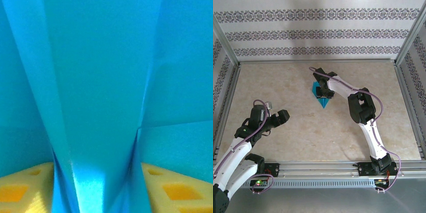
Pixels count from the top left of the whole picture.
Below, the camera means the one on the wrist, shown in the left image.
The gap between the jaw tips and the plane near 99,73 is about 0.05 metres.
